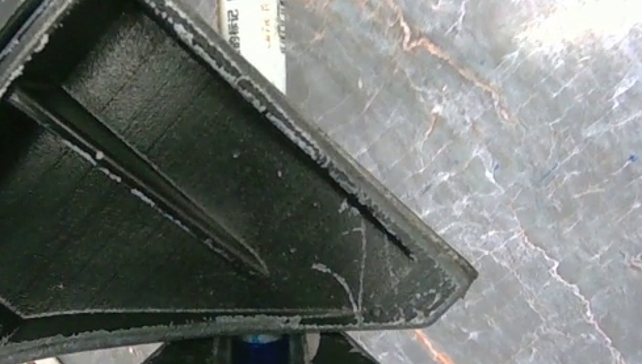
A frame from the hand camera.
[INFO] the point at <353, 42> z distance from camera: 27.6 cm
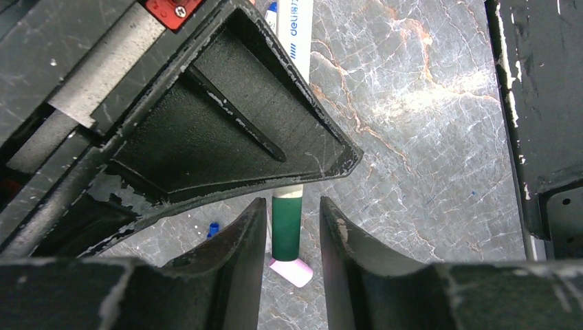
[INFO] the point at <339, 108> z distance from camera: 24.5 cm
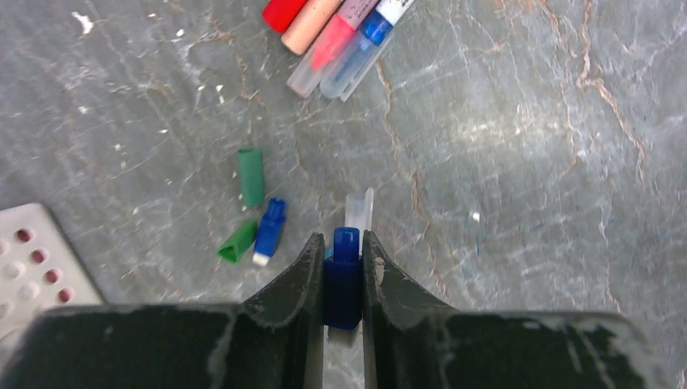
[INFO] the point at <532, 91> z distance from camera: 16.3 cm
